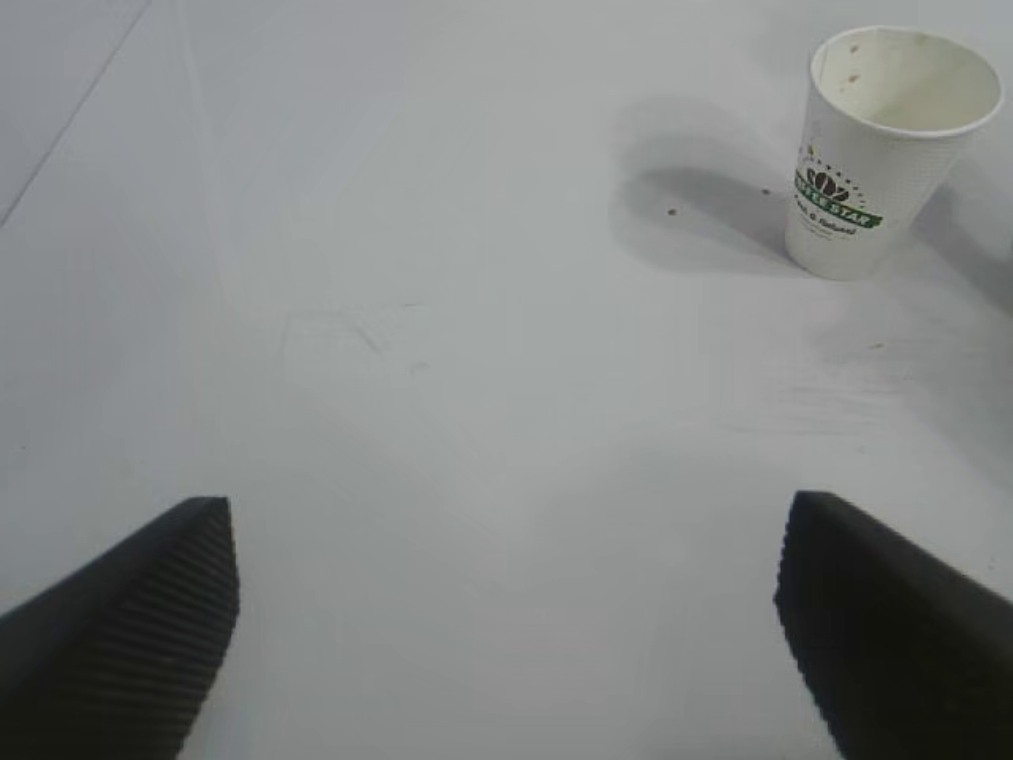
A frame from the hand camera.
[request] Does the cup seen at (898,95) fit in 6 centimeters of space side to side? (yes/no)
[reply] No.
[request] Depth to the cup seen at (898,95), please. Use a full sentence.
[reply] The cup seen at (898,95) lies at roughly 426 millimeters from the camera.
